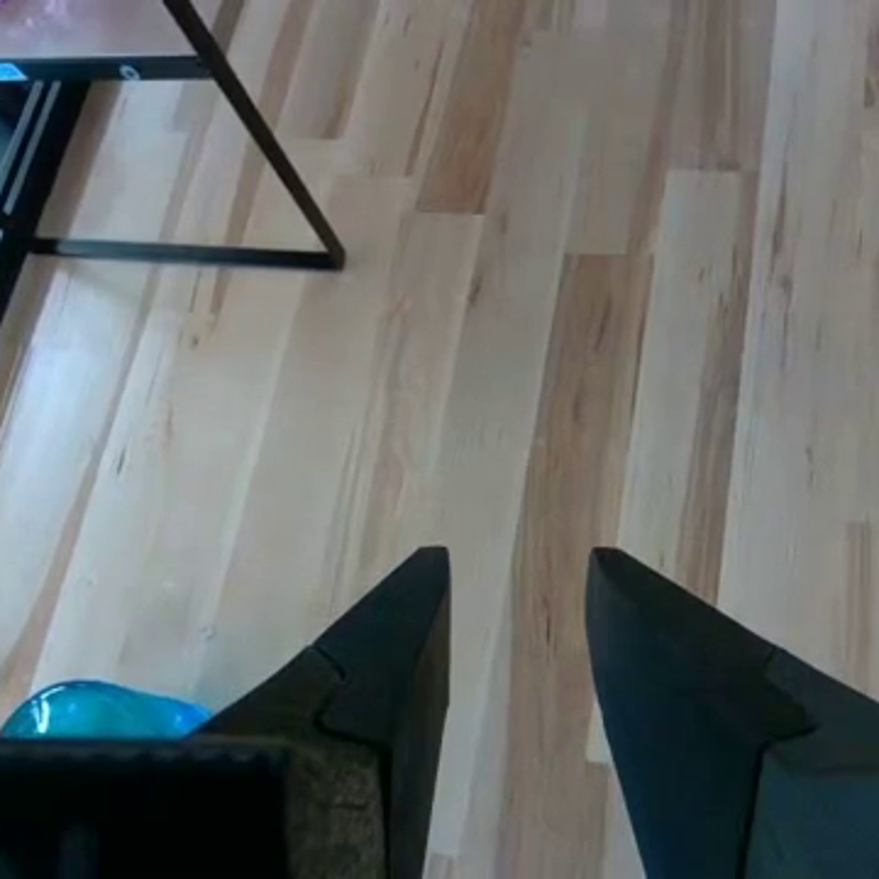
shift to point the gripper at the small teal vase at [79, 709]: Left: 14.8 cm; down: 13.2 cm.
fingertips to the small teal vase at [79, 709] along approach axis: 13.8 cm.
